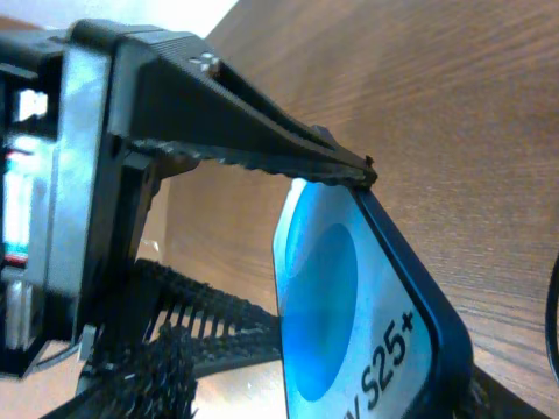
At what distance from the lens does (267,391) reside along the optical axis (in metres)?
0.417

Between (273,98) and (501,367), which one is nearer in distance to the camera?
(501,367)

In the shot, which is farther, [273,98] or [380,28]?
[273,98]

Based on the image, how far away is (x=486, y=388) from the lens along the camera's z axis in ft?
0.207

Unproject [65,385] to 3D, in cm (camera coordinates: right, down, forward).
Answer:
(-42.4, 35.1, 77.6)

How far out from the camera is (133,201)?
148 mm

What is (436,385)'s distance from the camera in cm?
6.3

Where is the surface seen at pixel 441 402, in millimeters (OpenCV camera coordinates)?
(28, 33, 63)

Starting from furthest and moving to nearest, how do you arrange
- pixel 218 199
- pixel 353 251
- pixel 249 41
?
pixel 218 199, pixel 249 41, pixel 353 251

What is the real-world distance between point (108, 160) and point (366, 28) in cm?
29.7

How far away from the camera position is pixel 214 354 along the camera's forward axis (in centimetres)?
14.2

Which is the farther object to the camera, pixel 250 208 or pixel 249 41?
pixel 249 41

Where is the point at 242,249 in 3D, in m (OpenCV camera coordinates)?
(-0.048, 0.054, 0.509)

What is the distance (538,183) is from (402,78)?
0.443 ft

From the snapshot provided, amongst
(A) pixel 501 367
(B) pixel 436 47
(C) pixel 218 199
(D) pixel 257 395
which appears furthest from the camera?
(C) pixel 218 199

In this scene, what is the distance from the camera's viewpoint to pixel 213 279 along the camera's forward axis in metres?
0.589

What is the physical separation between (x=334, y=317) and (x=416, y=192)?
0.568 feet

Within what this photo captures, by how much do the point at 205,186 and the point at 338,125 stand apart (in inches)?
14.49

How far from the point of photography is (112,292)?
0.514ft

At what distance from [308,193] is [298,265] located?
3.3 cm

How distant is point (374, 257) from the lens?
0.097m

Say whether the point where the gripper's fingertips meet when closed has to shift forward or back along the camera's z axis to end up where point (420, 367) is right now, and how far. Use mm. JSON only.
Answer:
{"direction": "back", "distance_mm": 26}

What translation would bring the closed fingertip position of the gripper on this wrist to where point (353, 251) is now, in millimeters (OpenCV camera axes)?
(16, -22, 16)

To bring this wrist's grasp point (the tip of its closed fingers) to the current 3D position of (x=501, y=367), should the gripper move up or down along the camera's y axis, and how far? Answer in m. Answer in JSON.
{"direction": "down", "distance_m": 0.052}

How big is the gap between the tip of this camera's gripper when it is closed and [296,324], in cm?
5.1

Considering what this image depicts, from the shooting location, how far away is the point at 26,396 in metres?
0.750

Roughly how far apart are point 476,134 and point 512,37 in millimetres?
58
